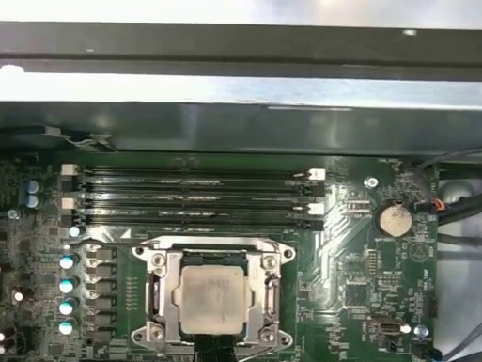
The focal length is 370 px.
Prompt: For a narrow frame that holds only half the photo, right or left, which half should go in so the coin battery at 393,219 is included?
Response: Right

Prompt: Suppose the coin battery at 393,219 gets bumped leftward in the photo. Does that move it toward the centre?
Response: Yes

